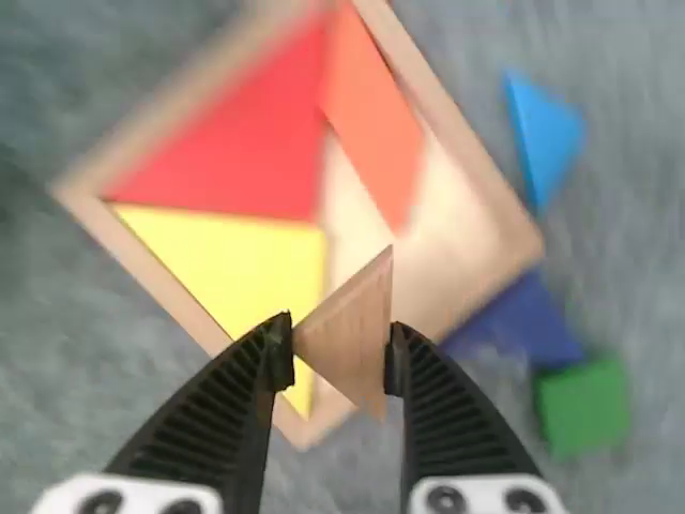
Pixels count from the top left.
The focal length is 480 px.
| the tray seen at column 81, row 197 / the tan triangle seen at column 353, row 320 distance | 10.2 cm |
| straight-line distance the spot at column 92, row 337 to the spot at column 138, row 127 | 7.5 cm |
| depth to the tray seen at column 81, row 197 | 15.9 cm |
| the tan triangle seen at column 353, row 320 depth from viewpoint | 12.2 cm |
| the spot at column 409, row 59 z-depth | 16.7 cm |
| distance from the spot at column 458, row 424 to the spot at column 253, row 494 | 4.0 cm |
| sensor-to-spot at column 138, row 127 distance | 15.9 cm |
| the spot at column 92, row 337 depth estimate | 17.2 cm |
